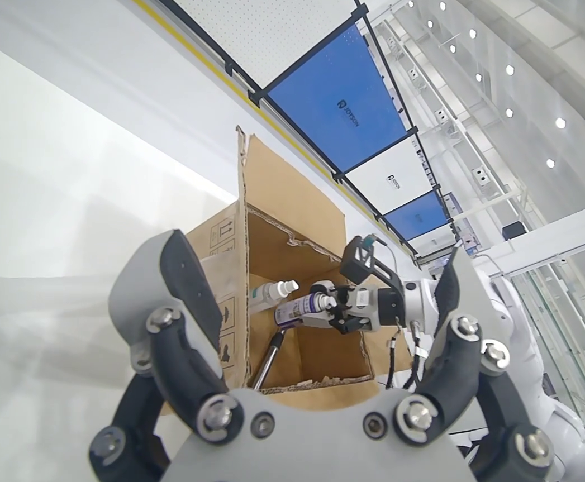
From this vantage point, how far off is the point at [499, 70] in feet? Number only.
16.1
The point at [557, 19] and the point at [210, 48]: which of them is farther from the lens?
point at [557, 19]
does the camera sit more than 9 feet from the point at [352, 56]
no
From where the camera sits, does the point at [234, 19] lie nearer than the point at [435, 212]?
yes
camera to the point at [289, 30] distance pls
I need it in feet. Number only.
6.5
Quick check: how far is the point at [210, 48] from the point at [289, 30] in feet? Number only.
2.1
